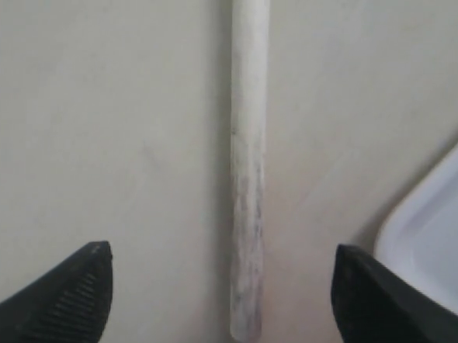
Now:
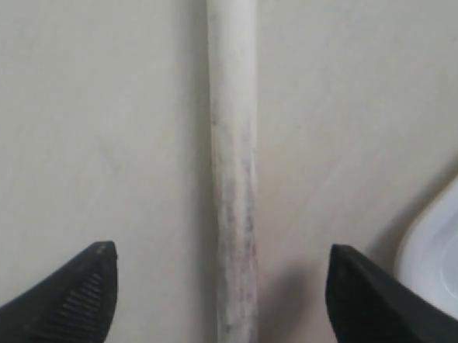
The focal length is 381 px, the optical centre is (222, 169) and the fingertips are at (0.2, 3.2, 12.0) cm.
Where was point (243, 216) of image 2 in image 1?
[253, 206]
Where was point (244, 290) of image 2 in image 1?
[252, 266]
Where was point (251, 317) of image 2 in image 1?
[257, 289]
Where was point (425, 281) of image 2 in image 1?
[398, 264]
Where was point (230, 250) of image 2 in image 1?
[242, 232]
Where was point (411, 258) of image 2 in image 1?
[386, 244]
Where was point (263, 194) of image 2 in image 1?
[269, 189]
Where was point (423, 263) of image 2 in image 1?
[396, 249]
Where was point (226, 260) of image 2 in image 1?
[239, 241]
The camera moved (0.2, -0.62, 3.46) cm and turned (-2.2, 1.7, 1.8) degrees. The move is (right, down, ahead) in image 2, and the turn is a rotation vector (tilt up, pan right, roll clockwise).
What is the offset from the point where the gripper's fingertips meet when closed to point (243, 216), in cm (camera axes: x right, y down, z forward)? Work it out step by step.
Match in image 1: (253, 206)
Lens distortion: small
Without the rotation = (253, 206) rotated by (2.2, -1.7, -1.8) degrees = (242, 190)
Disparity in y = 190 - 216 = -26 px
Pixels from centre = 190 - 169 = 21 px
Depth = (focal length · move down - pixels from centre · move ahead) / disparity = (381 · (-0.62) - 21 · 3.46) / (-26) = (-236.22 - 72.66) / (-26) = -308.88 / (-26) = 11.9 cm
Right of the camera = (x - centre x) · depth / focal length = (243 - 222) · 11.9 / 381 = 0.7 cm
Down from the camera = (y - centre y) · depth / focal length = (216 - 169) · 11.9 / 381 = 1.5 cm
Offset = (right, down, depth) - fingertips = (0.7, 1.5, 11.9) - (0.2, 3.2, 12.0) = (0.5, -1.7, -0.1) cm
Would the fingertips close on that exact spot? maybe
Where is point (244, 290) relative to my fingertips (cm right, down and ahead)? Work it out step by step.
Match in image 1: (252, 266)
Lens distortion: small
Without the rotation = (252, 266) rotated by (2.2, -1.7, -1.8) degrees = (243, 250)
Disparity in y = 250 - 290 = -40 px
Pixels from centre = 250 - 169 = 81 px
Depth = (focal length · move down - pixels from centre · move ahead) / disparity = (381 · (-0.62) - 81 · 3.46) / (-40) = (-236.22 - 280.26) / (-40) = -516.48 / (-40) = 12.9 cm
Right of the camera = (x - centre x) · depth / focal length = (244 - 222) · 12.9 / 381 = 0.7 cm
Down from the camera = (y - centre y) · depth / focal length = (290 - 169) · 12.9 / 381 = 4.1 cm
Offset = (right, down, depth) - fingertips = (0.7, 4.1, 12.9) - (0.2, 3.2, 12.0) = (0.5, 0.9, 0.9) cm
Would the fingertips close on that exact spot? maybe
